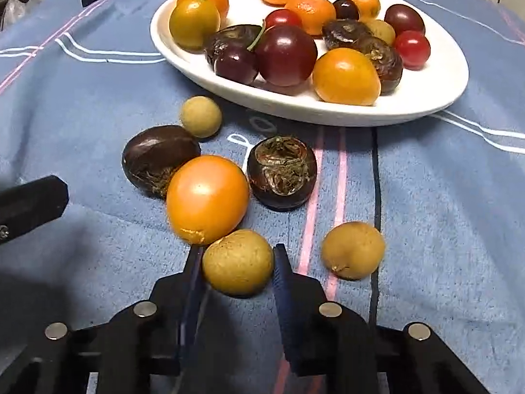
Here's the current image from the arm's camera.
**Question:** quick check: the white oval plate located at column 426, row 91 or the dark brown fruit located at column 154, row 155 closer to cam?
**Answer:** dark brown fruit

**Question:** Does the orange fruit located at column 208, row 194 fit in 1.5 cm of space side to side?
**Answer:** No.

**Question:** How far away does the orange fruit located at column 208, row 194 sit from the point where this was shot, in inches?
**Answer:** 4.6

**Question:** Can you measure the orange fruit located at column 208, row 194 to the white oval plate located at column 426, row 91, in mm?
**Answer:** 173

